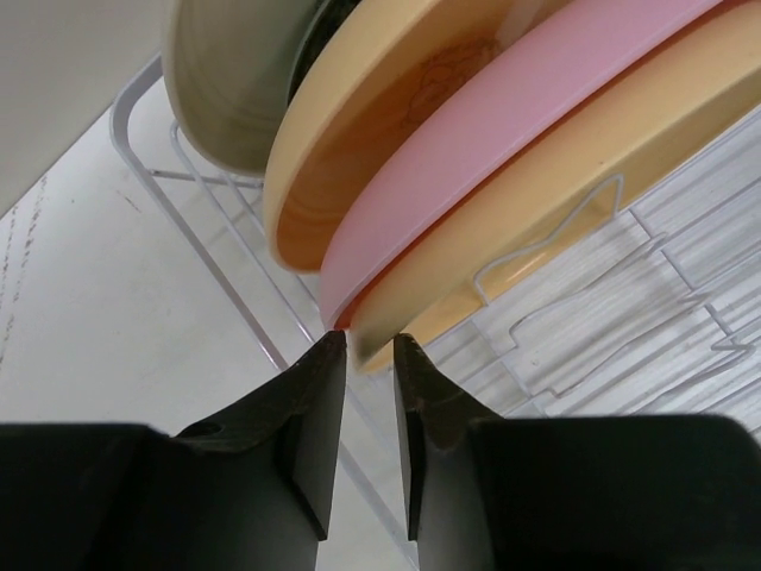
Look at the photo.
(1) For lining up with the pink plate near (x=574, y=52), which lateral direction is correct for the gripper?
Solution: Right
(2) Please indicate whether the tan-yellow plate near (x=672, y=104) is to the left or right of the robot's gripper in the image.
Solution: Right
